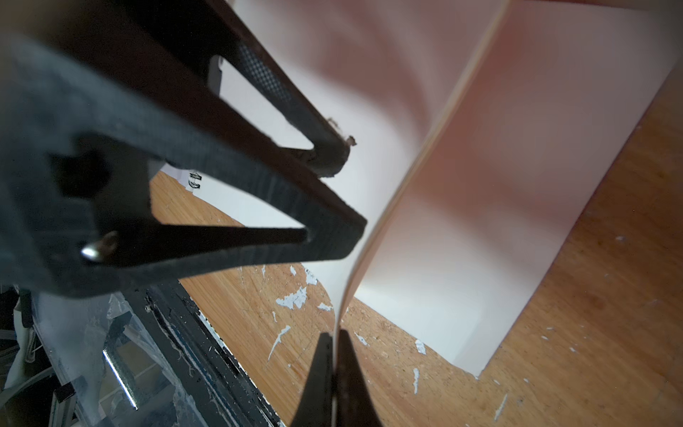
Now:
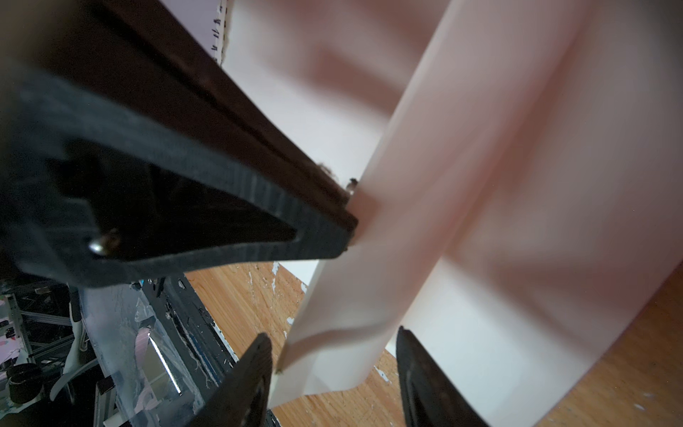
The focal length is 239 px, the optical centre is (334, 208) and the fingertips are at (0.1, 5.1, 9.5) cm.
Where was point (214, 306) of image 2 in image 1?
[201, 295]
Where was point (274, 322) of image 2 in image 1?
[263, 304]
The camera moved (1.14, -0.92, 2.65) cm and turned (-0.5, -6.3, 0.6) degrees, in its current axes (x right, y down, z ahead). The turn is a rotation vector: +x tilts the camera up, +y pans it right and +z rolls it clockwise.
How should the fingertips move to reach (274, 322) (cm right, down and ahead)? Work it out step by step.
In image 1: (263, 304)
Lens distortion: small
Corrected for the turn = (263, 304) rotated by (0.5, 6.3, -0.6) degrees = (292, 300)
Disparity in y = 300 - 322 = -22 px
Pixels from centre = 300 - 208 = 92 px
Depth = (focal length * move down - pixels from centre * move ahead) / disparity = (239 * (-0.92) - 92 * 2.65) / (-22) = (-219.88 - 243.8) / (-22) = -463.68 / (-22) = 21.1 cm
Right of the camera ≈ -5.3 cm
Down from the camera ≈ 9.3 cm
From the fingertips = (right, down, depth) - fingertips = (-5.3, 9.3, 21.1) - (0.1, 5.1, 9.5) = (-5.4, 4.2, 11.6) cm
If I closed now, would that point be between the fingertips? no
